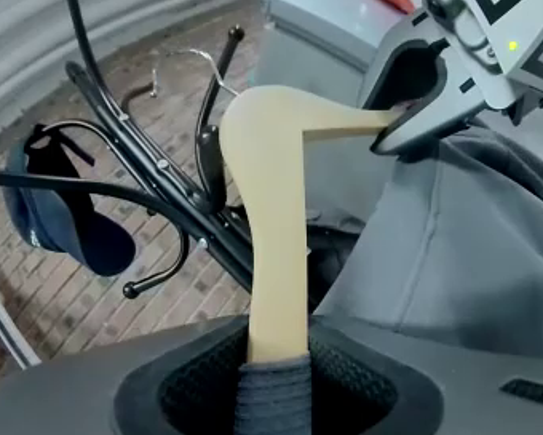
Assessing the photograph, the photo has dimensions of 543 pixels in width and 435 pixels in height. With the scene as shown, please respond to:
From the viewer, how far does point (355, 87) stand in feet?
1.064

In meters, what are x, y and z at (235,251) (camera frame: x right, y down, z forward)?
(-0.037, 0.036, 0.249)

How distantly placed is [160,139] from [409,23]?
2.937 ft

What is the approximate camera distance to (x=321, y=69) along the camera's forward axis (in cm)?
33.2

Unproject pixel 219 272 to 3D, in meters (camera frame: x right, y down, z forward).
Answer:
(-0.157, 0.169, 0.718)

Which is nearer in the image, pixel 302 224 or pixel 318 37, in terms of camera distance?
pixel 302 224

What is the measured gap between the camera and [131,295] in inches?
10.19

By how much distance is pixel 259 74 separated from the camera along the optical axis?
40.3 centimetres

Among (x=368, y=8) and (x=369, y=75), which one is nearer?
(x=369, y=75)

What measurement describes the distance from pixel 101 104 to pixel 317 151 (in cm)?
37.8

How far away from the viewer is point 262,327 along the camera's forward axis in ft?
0.302

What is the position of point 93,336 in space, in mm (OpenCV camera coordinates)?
(-506, 351, 566)

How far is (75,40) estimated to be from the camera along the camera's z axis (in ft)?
2.384

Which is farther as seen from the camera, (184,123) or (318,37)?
(184,123)

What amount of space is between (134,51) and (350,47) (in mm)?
1298

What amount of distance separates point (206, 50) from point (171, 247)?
1.073 m

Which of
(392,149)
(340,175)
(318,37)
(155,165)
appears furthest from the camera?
(340,175)

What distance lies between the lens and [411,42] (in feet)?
0.464

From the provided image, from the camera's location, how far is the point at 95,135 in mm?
788

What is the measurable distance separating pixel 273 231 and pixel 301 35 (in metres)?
0.342

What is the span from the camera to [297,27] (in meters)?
0.287

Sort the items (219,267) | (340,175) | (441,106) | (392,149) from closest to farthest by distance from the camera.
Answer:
(441,106) < (392,149) < (340,175) < (219,267)

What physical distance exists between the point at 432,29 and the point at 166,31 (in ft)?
5.189
